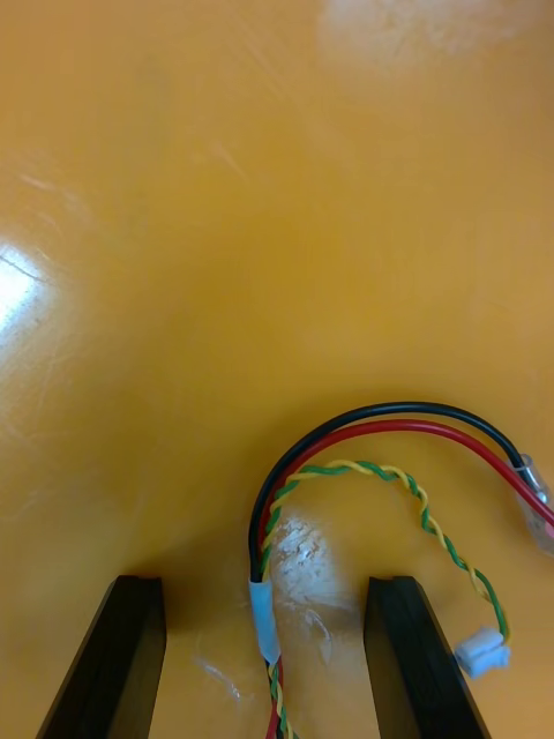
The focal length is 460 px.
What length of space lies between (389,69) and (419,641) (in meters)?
0.094

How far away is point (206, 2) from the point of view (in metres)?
0.062

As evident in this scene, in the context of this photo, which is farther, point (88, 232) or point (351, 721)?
point (351, 721)

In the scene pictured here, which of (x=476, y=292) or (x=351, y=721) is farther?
(x=351, y=721)

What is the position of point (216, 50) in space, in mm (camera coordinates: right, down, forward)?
(-7, -45, 63)

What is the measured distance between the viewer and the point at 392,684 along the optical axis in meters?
0.081

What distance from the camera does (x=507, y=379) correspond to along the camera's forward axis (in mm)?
81

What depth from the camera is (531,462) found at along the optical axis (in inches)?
3.38

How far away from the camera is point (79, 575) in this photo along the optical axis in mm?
98

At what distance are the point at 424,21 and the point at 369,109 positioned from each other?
1.3 cm

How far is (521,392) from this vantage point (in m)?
0.081

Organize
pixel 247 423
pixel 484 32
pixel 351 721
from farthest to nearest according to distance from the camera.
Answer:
pixel 351 721 → pixel 247 423 → pixel 484 32

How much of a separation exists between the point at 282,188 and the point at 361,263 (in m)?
0.017

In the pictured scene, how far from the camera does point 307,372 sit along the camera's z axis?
80 mm

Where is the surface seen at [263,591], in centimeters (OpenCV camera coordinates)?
(-0.1, 4.6, 9.5)

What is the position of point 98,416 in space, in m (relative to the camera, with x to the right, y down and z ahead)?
(-0.031, 0.009, 0.084)

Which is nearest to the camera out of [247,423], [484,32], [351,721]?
[484,32]

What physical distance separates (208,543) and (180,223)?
0.063 meters

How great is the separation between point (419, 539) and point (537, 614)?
0.117 ft

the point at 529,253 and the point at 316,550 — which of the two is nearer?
the point at 529,253

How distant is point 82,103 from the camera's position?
6.6 cm

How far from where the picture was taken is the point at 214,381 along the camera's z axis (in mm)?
81

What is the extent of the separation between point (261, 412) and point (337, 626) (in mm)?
57
